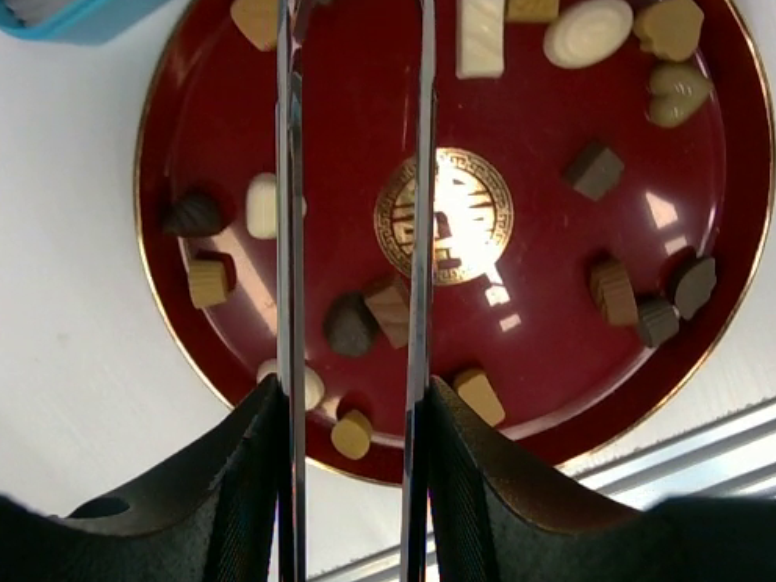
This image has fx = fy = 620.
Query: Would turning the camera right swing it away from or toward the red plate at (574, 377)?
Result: toward
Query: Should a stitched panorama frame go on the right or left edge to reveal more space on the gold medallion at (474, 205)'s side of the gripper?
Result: right
